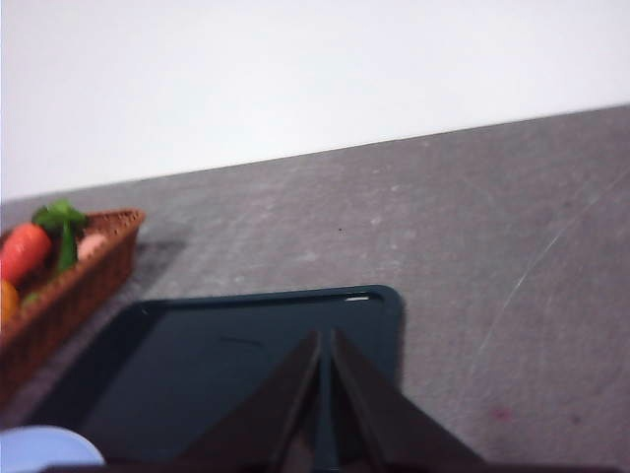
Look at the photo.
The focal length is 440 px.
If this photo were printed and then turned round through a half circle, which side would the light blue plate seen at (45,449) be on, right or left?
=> Right.
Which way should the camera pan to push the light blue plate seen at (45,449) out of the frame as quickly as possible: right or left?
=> Right.
